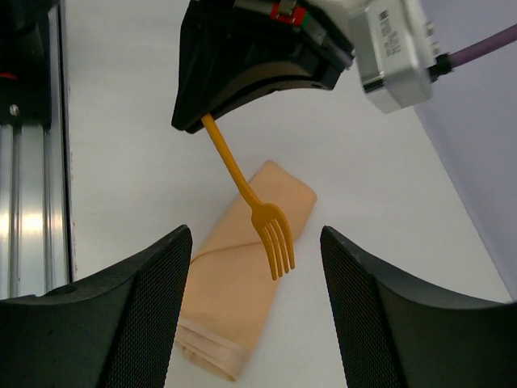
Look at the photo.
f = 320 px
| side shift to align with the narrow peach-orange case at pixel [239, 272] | 2cm to the left |
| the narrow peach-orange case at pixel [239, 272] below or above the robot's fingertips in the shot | below |
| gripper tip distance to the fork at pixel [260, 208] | 5cm |
